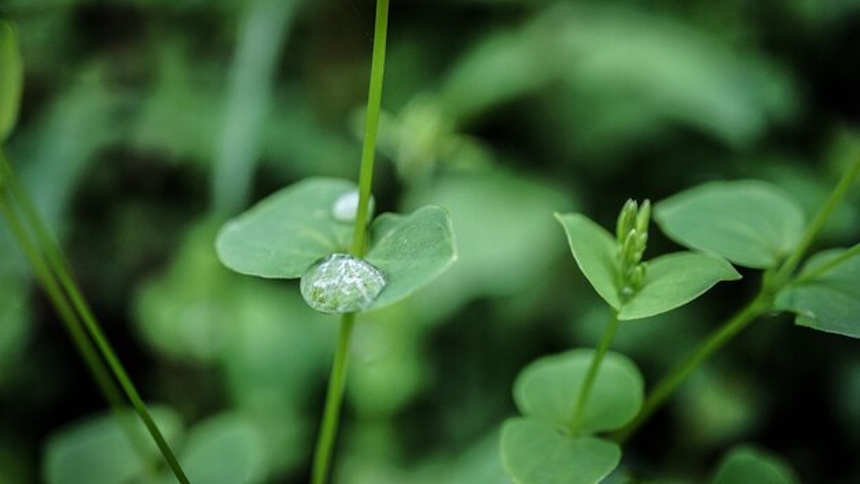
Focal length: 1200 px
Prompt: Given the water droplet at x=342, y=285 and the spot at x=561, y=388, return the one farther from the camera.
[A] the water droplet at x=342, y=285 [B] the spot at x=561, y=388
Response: [B]

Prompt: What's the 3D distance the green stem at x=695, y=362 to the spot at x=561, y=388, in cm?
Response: 1.7cm

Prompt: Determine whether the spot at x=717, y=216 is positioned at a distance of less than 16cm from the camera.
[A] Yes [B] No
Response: [A]

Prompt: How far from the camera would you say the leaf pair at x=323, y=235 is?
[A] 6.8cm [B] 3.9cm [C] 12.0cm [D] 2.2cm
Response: [C]

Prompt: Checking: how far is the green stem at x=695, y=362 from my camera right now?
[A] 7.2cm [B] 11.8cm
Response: [B]

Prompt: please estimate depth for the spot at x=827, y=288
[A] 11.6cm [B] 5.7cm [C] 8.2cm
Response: [A]

